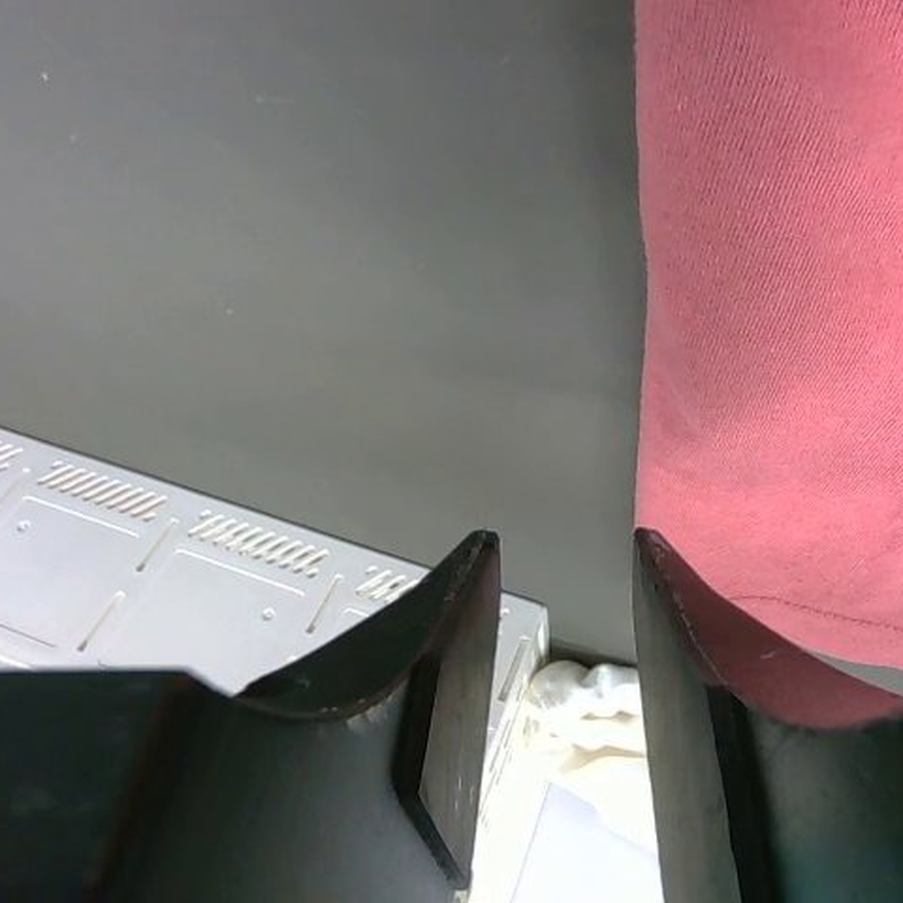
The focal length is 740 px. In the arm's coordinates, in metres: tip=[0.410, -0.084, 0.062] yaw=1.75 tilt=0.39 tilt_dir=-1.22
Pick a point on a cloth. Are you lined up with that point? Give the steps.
Cloth: pixel (898, 192)
Where the gripper would land: (635, 394)
Offset right in the image ≈ 0.039 m
Offset up in the image ≈ 0.067 m
Image right, in the arm's axes = (cos(yaw), sin(yaw)) = (cos(1.75), sin(1.75)) = (-0.178, 0.984)
Image up, in the arm's axes = (-sin(yaw), cos(yaw)) = (-0.984, -0.178)
Move = offset right · image right + offset up · image up = 0.039 · (-0.178, 0.984) + 0.067 · (-0.984, -0.178) = (-0.073, 0.026) m
New position = tip + move = (0.410, -0.084) + (-0.073, 0.026) = (0.337, -0.058) m
Distance to move = √((-0.073)² + 0.026²) = 0.077 m
Lined up (within 0.02 m)? 0.077 ≥ 0.02, so no
